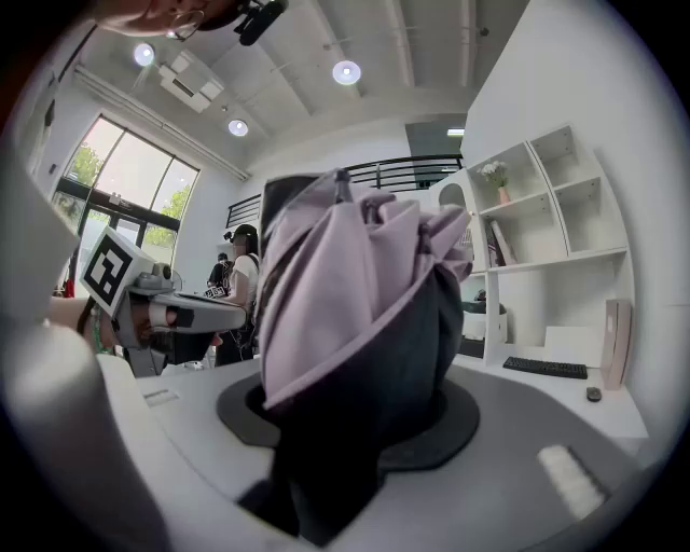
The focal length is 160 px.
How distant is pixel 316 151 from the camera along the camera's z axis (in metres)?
3.425

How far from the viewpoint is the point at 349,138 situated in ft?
10.403

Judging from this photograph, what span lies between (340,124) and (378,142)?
1.337 metres

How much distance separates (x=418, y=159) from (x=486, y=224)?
8.817 feet

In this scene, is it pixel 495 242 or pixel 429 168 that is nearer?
pixel 495 242

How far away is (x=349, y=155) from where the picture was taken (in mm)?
3122

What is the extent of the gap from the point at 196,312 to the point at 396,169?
3.424m

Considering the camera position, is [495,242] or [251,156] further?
[251,156]

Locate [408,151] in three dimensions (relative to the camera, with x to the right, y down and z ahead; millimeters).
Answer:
(1232, -2456, 2735)

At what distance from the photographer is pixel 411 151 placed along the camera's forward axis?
2.788 m

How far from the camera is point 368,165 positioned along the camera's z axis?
2.886 meters

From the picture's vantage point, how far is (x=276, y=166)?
3831 mm

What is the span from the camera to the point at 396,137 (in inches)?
111.98

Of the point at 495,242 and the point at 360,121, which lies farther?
the point at 360,121

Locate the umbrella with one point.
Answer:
(350, 325)

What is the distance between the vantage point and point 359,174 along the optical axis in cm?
295.1

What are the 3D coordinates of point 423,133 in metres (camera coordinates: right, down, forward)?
(1.770, -3.255, 2.895)

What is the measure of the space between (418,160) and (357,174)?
4.020ft
